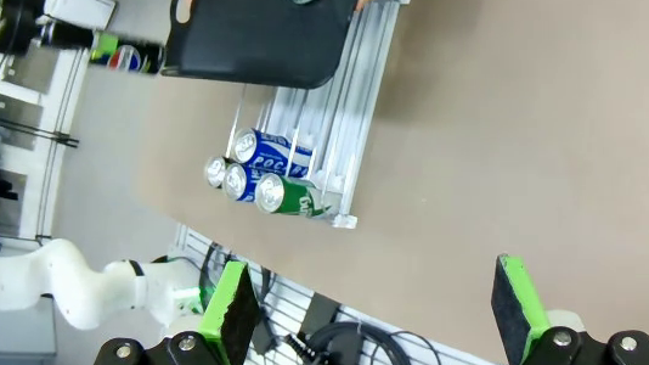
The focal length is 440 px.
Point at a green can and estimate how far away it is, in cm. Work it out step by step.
Location: (283, 196)
Edges: (295, 214), (300, 179)
Span in the image = sqrt((300 - 295)**2 + (214 - 179)**2) = 35 px
Real span ~ 4.7 cm
Distance = focal length * real span / span in the image = 440 * 4.7 / 35 = 59.1 cm
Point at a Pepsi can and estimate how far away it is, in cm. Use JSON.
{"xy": [241, 179], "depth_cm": 59.0}
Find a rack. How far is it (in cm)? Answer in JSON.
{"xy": [327, 118], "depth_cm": 71.1}
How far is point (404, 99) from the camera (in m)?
0.652
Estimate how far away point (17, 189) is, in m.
2.984
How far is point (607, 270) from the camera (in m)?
0.458
